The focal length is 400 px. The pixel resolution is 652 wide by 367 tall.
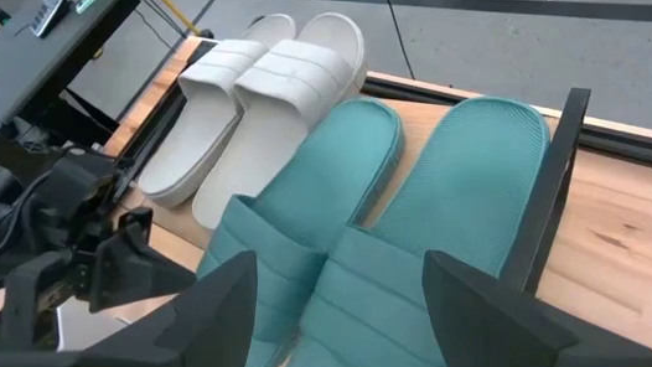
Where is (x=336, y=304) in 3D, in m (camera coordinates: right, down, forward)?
(0.006, 0.075, 0.246)

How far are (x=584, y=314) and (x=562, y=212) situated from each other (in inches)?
3.73

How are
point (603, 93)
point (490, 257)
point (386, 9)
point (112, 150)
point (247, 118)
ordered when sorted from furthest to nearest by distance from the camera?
1. point (386, 9)
2. point (603, 93)
3. point (112, 150)
4. point (247, 118)
5. point (490, 257)

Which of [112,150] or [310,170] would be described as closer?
[310,170]

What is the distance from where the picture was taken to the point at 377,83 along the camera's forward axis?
573 millimetres

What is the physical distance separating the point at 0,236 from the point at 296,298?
0.748ft

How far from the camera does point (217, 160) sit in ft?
1.412

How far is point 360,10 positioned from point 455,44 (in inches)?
25.57

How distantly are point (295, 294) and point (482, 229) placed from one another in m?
0.128

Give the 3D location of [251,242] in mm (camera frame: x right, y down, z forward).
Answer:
(-55, 43, 289)

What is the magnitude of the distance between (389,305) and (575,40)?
1.618 metres

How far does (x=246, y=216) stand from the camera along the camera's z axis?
302 millimetres

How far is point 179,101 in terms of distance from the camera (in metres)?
0.818

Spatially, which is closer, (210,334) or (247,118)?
(210,334)

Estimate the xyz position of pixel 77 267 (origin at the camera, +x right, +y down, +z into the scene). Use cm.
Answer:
(-18.2, 6.1, 28.4)

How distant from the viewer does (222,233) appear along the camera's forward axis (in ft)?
1.058

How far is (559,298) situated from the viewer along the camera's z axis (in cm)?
37.0

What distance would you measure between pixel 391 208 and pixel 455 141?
0.214 ft

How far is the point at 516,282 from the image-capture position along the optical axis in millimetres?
234

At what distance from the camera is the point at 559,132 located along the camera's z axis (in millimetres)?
269

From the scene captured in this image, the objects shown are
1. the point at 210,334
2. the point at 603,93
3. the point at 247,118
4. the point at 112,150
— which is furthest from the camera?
the point at 603,93

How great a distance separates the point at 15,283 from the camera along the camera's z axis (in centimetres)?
22.6
